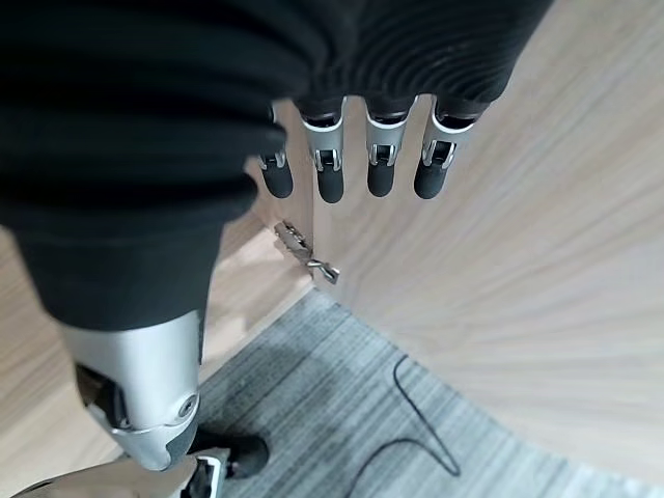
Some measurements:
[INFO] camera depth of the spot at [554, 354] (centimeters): 26.0
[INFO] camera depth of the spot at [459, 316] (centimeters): 31.8
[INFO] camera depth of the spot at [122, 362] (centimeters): 7.3
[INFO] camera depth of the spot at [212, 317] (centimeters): 46.9
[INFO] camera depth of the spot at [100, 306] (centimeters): 6.0
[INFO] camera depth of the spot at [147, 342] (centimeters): 7.2
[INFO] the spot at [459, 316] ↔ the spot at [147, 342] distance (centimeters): 30.4
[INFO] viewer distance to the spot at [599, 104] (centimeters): 11.0
